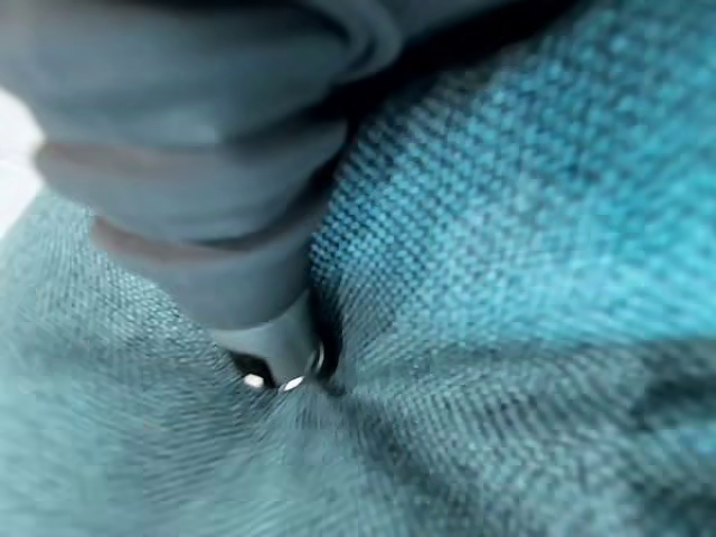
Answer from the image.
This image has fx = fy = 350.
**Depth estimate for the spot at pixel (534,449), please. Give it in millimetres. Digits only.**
57

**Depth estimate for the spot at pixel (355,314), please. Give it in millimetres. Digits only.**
81

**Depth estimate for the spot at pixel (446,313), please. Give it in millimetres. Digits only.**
67

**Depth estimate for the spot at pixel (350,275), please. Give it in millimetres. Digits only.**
79

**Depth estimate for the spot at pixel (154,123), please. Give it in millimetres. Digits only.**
52

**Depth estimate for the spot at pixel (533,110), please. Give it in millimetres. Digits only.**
57

